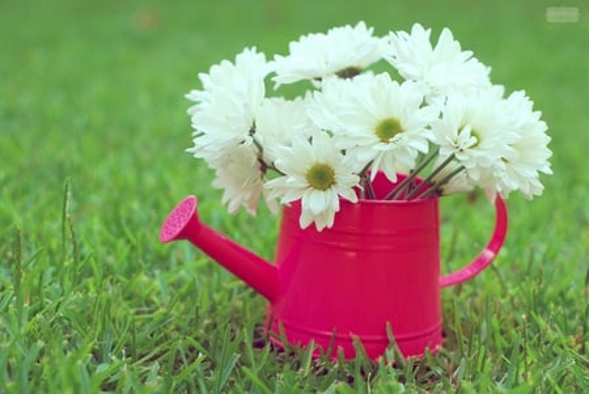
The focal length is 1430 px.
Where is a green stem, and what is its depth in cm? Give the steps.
Location: (411, 177)
Endpoints: (389, 199), (439, 148)
Size in pixels = sqrt((439 - 389)^2 + (199 - 148)^2) = 71 px
Physical size: about 4.9 cm
Distance = focal length * physical size / size in pixels = 1430 * 4.9 / 71 = 98.7 cm
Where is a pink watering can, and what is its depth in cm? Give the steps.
Location: (348, 272)
Endpoints: (160, 238), (482, 270)
Size in pixels = sqrt((482 - 160)^2 + (270 - 238)^2) = 324 px
Physical size: about 22.3 cm
Distance = focal length * physical size / size in pixels = 1430 * 22.3 / 324 = 98.4 cm
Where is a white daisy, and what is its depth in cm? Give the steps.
Location: (376, 121)
Endpoints: (316, 94), (427, 144)
Size in pixels = sqrt((427 - 316)^2 + (144 - 94)^2) = 122 px
Physical size: about 7.9 cm
Distance = focal length * physical size / size in pixels = 1430 * 7.9 / 122 = 92.6 cm
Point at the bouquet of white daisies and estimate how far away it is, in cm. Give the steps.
Location: (364, 125)
Endpoints: (191, 122), (545, 125)
Size in pixels = sqrt((545 - 191)^2 + (125 - 122)^2) = 354 px
Physical size: about 23.8 cm
Distance = focal length * physical size / size in pixels = 1430 * 23.8 / 354 = 96.1 cm
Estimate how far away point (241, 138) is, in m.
0.969
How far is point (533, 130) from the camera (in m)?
0.959
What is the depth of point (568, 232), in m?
1.351
